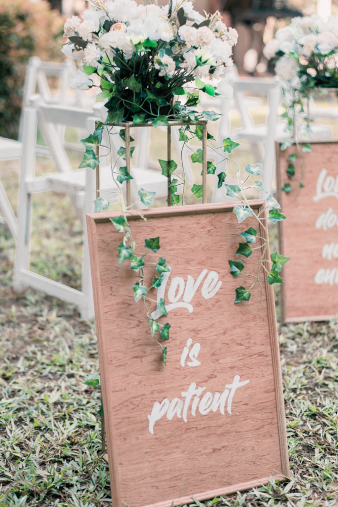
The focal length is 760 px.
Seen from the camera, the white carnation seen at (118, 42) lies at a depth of 191.0 centimeters.
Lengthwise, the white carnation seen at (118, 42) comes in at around 9.0 centimeters.
